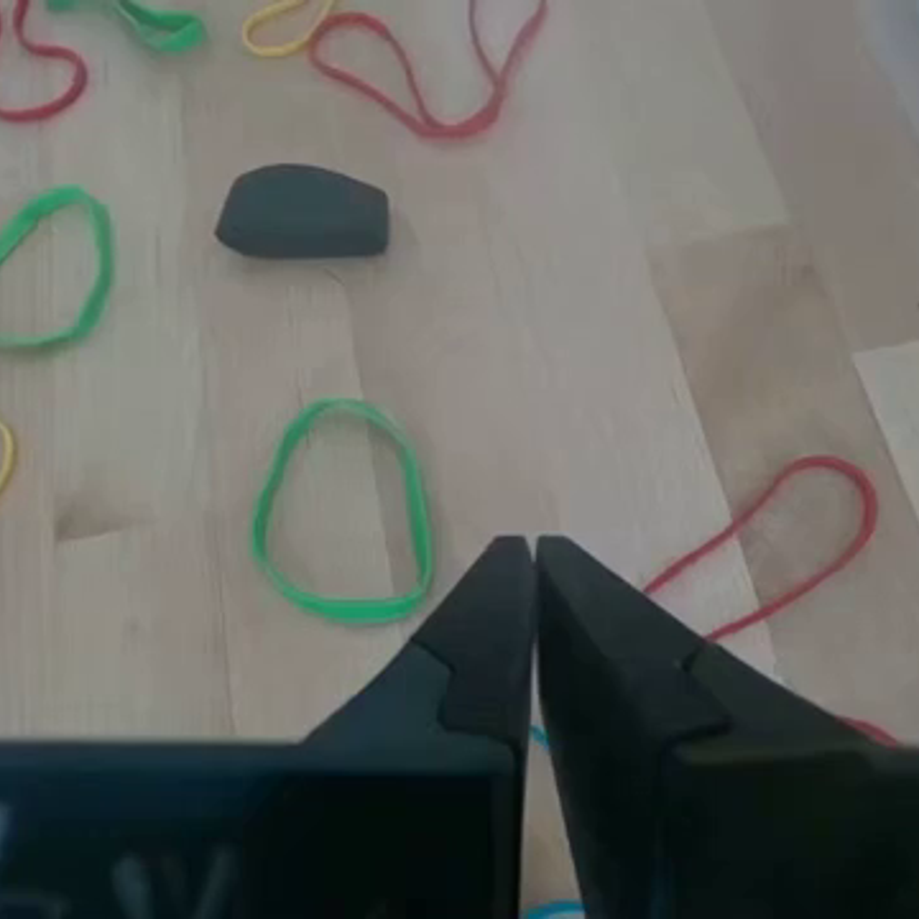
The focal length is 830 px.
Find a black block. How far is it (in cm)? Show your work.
Position in the image: (299, 210)
Edge pixels: (223, 211), (389, 211)
Size in pixels = 389 - 223 = 166 px
Physical size ≈ 5.1 cm
Distance from the camera = focal length × physical size / size in pixels = 830 × 5.1 / 166 = 25.5 cm
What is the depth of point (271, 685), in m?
0.217
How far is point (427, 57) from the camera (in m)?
0.292
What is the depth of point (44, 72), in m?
0.304
